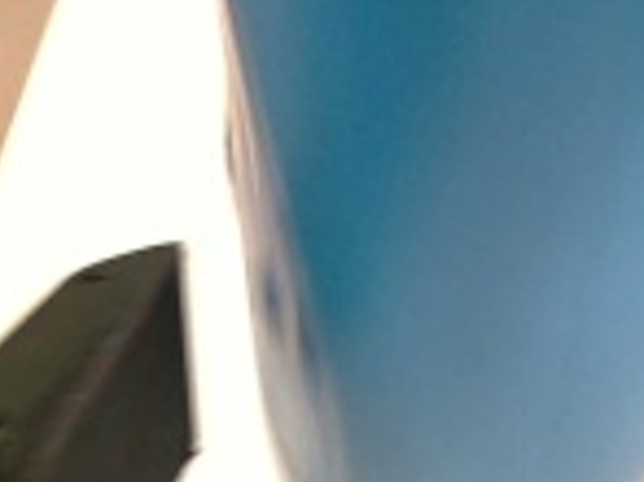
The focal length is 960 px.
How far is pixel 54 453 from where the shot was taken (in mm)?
70

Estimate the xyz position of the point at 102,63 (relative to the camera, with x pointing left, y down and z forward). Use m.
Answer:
(0.085, -0.070, 0.390)

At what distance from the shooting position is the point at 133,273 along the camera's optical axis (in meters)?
0.09

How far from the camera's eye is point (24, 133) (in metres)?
0.36

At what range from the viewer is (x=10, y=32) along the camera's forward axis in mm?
1211

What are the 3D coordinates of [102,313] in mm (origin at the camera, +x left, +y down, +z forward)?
(19, 6, 86)

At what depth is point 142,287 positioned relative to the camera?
0.297 feet

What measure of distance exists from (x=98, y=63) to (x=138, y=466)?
32.5 centimetres

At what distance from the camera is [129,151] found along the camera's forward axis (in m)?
0.36

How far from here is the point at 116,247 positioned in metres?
0.33

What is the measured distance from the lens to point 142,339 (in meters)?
0.09

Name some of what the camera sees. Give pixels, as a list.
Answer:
- bottle (536, 120)
